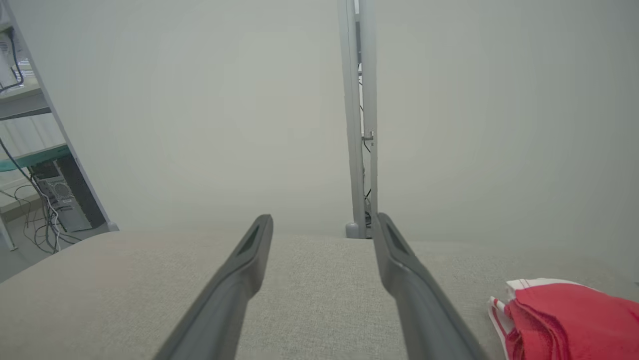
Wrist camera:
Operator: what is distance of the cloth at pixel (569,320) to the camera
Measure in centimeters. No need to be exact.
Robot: That's 17 centimeters.
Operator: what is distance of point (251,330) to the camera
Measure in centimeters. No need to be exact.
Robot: That's 27 centimeters.
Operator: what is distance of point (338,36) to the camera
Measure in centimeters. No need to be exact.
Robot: That's 55 centimeters.
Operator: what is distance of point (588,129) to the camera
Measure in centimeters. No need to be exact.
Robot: That's 50 centimeters.
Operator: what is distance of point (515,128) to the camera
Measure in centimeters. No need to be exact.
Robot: That's 53 centimeters.
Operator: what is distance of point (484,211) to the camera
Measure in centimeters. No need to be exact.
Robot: That's 63 centimeters.
